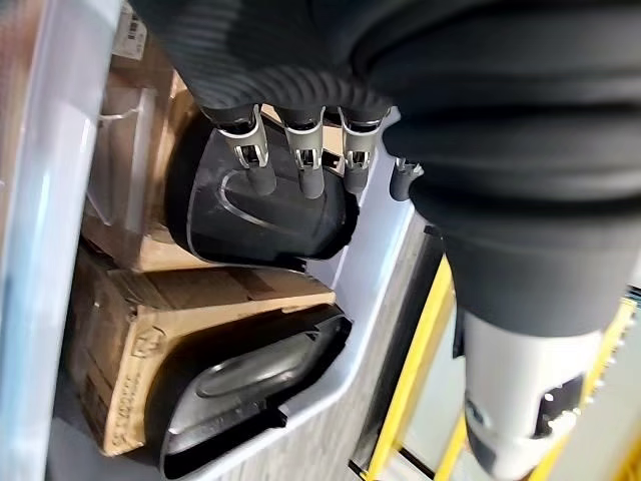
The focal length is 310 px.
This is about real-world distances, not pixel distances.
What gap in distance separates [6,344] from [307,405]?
34.7 cm

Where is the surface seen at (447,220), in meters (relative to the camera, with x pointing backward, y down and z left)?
(-0.061, -0.007, -0.023)

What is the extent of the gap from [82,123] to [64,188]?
0.032 metres

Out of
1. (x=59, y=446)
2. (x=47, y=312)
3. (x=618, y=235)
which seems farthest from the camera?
(x=59, y=446)

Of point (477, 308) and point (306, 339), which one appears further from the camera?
point (306, 339)

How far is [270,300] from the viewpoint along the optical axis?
33.8 centimetres

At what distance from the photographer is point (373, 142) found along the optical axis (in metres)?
0.145

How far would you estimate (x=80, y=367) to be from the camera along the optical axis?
0.303 m

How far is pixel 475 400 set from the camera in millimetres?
73

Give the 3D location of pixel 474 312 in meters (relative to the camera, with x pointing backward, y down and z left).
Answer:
(-0.066, 0.011, -0.031)

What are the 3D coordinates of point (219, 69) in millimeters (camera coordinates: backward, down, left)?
(-79, -47, 27)

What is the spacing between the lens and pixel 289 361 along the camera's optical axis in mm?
384

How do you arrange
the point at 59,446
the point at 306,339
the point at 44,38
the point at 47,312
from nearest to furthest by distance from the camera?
the point at 44,38, the point at 47,312, the point at 59,446, the point at 306,339

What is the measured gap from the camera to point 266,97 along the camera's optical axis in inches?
3.49

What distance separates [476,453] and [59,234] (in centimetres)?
19.6

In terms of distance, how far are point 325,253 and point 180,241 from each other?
8.27 inches

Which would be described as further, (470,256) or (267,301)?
(267,301)

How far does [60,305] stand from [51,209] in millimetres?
51

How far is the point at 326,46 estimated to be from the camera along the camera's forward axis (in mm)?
63

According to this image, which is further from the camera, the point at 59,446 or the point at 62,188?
the point at 59,446

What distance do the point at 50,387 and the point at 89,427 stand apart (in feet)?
0.495

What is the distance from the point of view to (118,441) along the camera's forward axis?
274 mm

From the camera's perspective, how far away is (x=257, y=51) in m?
0.071
